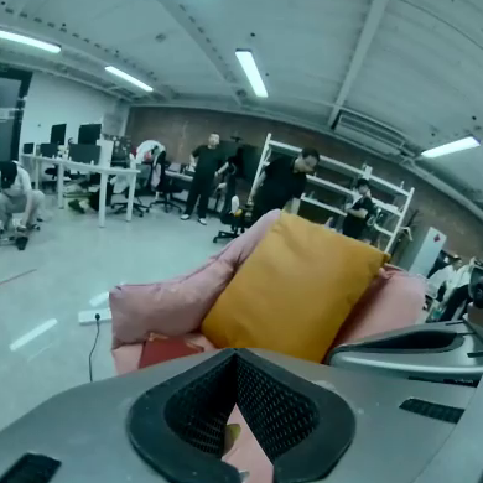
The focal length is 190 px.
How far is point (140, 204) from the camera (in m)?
2.938
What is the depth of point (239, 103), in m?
3.228
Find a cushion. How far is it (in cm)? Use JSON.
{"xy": [287, 301], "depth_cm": 46.5}
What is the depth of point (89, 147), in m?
1.742
